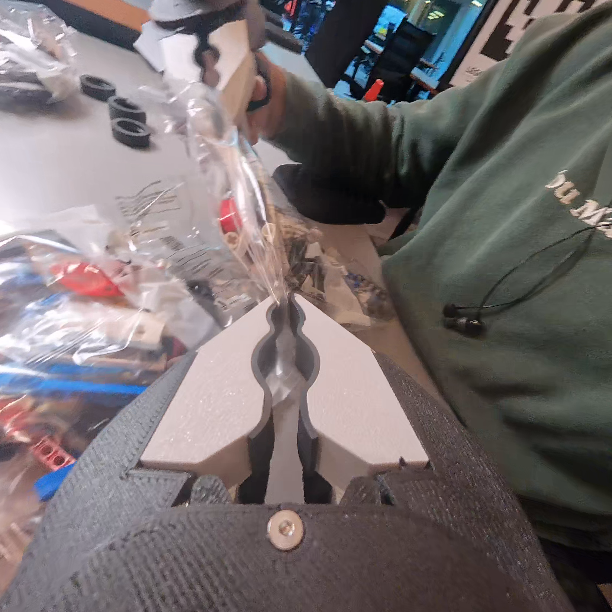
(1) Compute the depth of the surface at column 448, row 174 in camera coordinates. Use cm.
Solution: 37 cm
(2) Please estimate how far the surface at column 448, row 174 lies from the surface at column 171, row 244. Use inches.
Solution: 13 in
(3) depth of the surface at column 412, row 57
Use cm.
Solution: 304 cm
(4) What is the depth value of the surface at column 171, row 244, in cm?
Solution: 27 cm
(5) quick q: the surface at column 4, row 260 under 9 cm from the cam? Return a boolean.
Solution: false
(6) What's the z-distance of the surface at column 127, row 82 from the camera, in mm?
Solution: 481 mm
